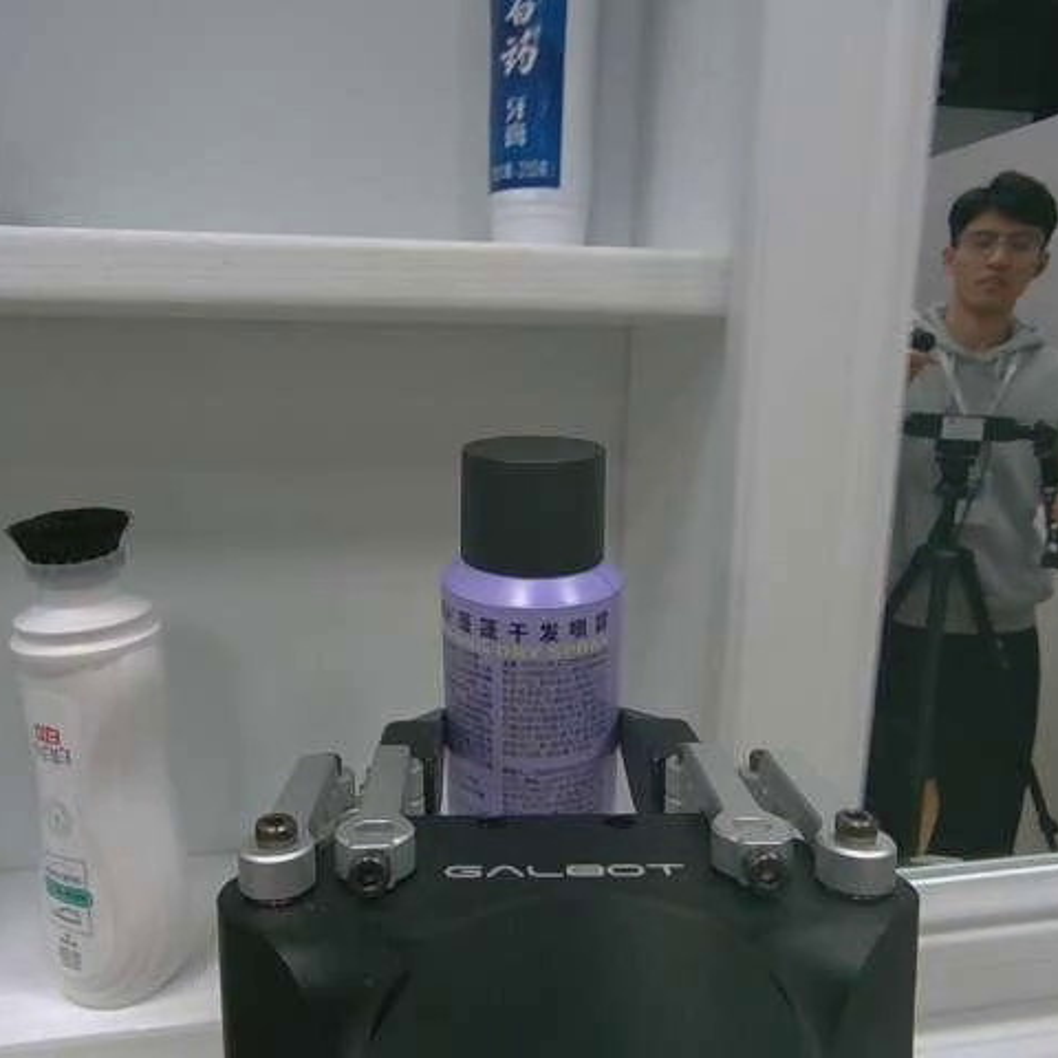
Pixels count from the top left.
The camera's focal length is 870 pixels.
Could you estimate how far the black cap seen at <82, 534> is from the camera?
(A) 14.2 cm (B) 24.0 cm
B
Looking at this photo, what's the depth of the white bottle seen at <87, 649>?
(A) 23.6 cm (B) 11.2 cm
A
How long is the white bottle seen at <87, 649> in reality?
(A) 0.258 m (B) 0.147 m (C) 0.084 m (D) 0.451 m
B
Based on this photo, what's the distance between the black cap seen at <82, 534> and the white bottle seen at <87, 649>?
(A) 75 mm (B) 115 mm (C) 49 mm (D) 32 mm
D
